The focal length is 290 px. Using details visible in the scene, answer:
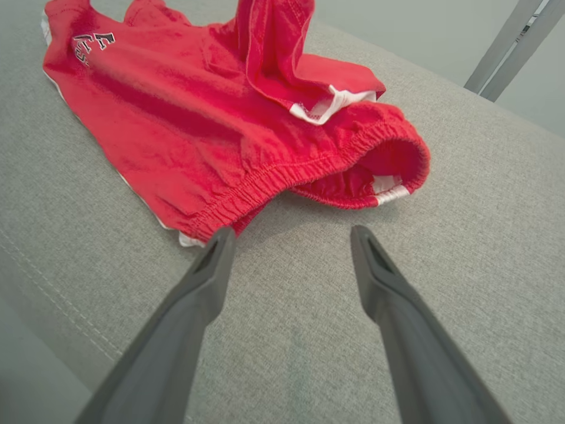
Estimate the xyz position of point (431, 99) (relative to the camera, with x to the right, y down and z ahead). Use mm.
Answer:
(167, -125, 321)

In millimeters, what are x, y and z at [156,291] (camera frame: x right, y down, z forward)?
(-76, 48, 174)

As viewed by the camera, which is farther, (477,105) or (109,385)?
(477,105)

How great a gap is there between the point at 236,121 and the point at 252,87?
1.06 inches

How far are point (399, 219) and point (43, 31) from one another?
39.9 centimetres

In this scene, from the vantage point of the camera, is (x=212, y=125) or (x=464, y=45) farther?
(x=464, y=45)

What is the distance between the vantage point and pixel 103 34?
0.252 metres

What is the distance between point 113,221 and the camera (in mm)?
192

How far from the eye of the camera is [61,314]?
0.175 m

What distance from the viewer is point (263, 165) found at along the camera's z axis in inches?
6.48

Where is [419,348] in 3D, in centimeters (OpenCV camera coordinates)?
(3.0, 3.0, 6.3)

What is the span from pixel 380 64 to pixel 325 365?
34.6 cm

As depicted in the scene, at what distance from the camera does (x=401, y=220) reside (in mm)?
209

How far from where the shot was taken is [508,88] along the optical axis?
589 millimetres

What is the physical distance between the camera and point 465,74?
0.616 metres

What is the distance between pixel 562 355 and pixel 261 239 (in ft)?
0.660

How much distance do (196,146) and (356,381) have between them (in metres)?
0.173

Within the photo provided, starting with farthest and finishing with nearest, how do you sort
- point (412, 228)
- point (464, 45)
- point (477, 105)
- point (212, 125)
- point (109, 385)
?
point (464, 45) → point (477, 105) → point (412, 228) → point (212, 125) → point (109, 385)

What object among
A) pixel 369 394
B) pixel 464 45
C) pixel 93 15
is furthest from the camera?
pixel 464 45

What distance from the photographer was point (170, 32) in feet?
0.867

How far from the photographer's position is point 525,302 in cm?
18.7

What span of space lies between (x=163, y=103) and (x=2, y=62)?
20.4 centimetres

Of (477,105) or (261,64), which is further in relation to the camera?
(477,105)
